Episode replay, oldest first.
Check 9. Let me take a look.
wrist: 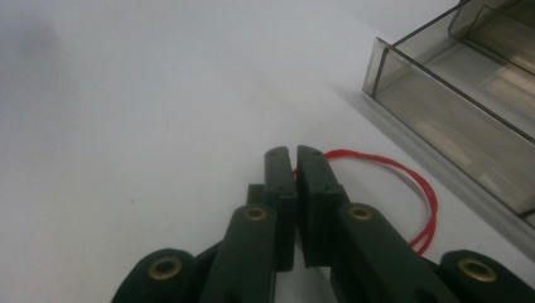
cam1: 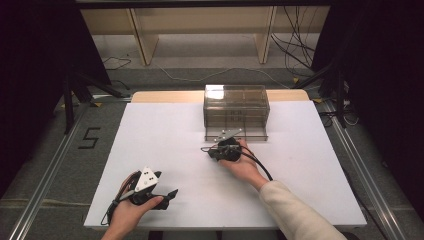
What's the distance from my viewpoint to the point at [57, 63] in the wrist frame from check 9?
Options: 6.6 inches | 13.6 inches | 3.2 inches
6.6 inches
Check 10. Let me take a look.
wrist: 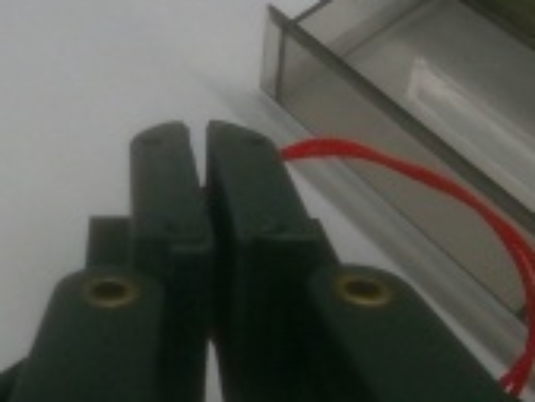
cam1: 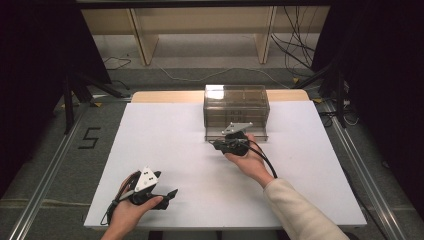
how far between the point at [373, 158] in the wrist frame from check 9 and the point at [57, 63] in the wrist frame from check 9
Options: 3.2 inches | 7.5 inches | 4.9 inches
7.5 inches
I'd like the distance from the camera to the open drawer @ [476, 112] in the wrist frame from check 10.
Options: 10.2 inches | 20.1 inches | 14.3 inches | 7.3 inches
7.3 inches
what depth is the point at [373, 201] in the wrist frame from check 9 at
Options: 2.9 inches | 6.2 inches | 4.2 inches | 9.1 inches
4.2 inches
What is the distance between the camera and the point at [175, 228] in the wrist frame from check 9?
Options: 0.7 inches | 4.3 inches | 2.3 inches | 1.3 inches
4.3 inches
